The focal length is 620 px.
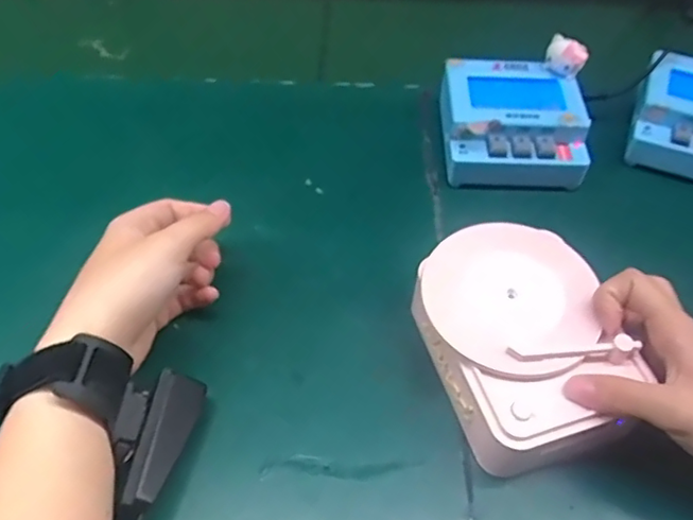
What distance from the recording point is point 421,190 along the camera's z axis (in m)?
0.463

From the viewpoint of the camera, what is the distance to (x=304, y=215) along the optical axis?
44.5 cm

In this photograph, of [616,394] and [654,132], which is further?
[654,132]

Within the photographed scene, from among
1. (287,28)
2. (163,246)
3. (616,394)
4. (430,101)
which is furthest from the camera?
(287,28)

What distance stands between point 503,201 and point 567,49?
12.2cm

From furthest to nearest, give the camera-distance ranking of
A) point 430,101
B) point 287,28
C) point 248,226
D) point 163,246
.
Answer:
point 287,28, point 430,101, point 248,226, point 163,246

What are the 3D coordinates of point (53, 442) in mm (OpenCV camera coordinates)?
(-127, 79, 277)

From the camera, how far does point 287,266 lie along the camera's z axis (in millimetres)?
418

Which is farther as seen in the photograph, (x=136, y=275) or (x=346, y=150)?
(x=346, y=150)

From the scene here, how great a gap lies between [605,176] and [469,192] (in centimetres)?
10.7

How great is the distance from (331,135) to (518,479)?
290 millimetres

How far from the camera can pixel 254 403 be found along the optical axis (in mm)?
363

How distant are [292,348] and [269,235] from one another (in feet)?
0.306

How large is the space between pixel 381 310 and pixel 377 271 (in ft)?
0.095

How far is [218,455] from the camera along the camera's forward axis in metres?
0.345

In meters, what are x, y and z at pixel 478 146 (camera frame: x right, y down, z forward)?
(0.095, -0.082, 0.444)

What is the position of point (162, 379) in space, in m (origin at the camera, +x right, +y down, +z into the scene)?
(-0.097, 0.063, 0.334)

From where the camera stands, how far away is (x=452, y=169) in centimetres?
45.1

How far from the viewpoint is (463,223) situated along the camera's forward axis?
0.455 m

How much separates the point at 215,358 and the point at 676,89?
0.385m

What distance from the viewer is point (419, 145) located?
493mm

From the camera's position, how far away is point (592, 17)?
0.680m

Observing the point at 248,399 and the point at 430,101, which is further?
the point at 430,101
